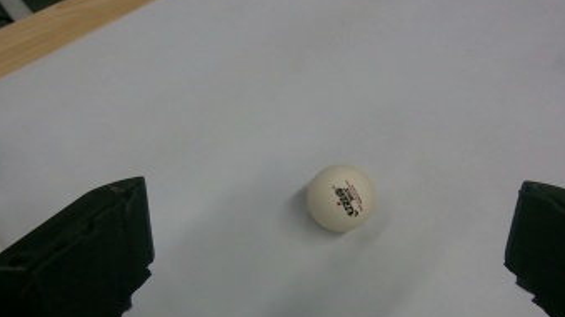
[request] How wide is the white table tennis ball at [340, 189], for grasping purposes? (in centimetres)
[reply] 3.8
[request] Camera distance of the white table tennis ball at [340, 189]? (in centimetres)
[reply] 19.9
